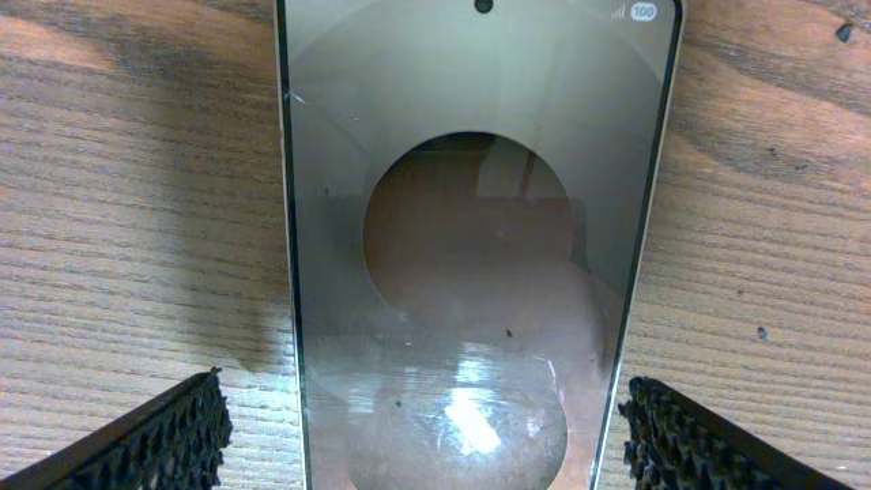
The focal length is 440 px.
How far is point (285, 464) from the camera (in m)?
0.120
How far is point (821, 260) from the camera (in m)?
0.113
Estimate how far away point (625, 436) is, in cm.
12.6
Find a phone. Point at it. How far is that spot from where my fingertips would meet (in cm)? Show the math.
Where the fingertips would meet: at (435, 402), depth ~ 9.5 cm
Phone: at (477, 108), depth ~ 8.6 cm
Forward = object depth - fingertip depth = 8.6 - 9.5 = -0.9 cm
Right of the fingertips ~ 0.8 cm
Down from the fingertips ~ -6.1 cm
Straight-line distance = sqrt(forward**2 + right**2 + down**2) = sqrt((-0.9)**2 + 0.8**2 + (-6.1)**2) = 6.2 cm
